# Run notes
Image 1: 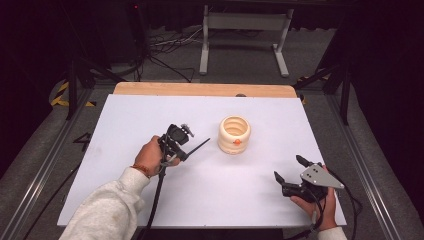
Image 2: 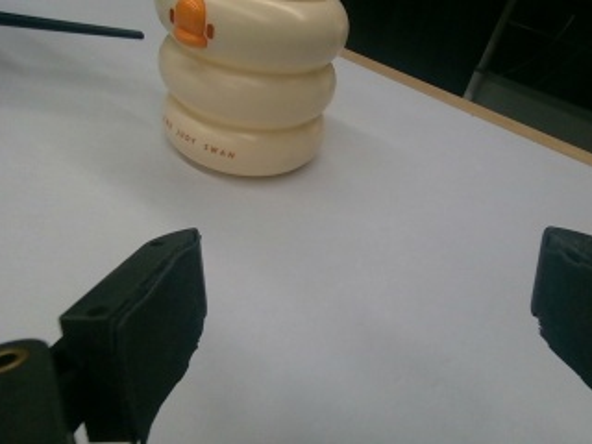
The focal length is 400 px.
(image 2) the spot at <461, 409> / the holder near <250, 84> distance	17.8 cm
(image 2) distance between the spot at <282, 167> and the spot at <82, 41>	24.5 cm
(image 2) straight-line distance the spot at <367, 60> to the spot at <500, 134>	23.1 cm
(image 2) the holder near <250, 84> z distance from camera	20.6 cm
